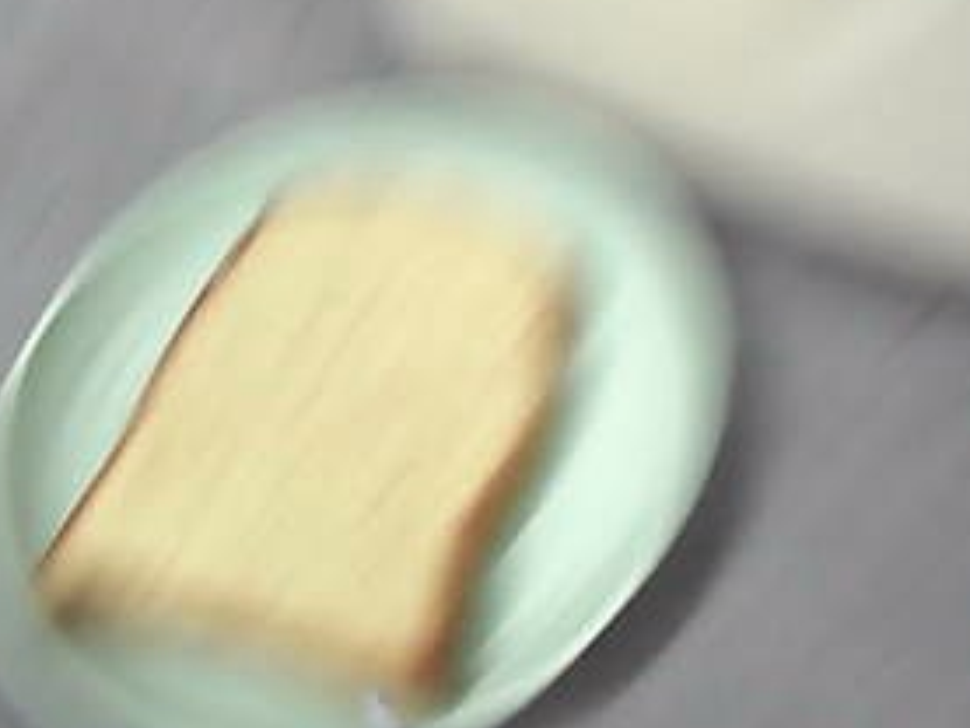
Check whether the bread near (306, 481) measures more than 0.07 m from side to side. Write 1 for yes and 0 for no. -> 1
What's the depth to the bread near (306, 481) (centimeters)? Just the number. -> 41.7
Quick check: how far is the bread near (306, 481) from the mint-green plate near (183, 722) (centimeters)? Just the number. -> 7.0
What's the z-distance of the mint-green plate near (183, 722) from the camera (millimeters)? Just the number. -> 407
